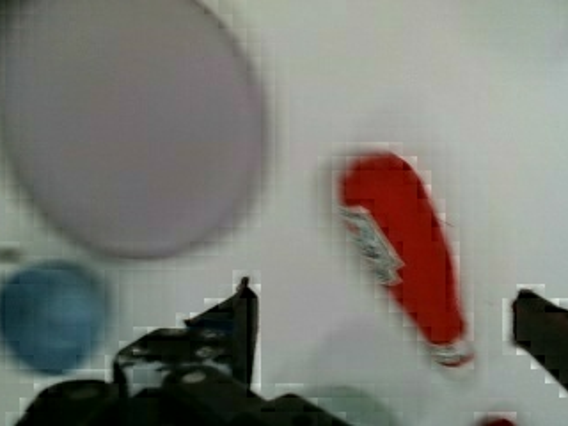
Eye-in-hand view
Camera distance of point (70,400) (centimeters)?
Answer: 9.4 cm
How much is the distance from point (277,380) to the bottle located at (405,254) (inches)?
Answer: 5.7 in
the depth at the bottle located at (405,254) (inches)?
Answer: 17.3 in
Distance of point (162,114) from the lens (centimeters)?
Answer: 41.4 cm
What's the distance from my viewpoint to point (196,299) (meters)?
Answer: 0.444 m
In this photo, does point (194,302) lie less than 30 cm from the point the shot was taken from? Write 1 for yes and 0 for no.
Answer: 0
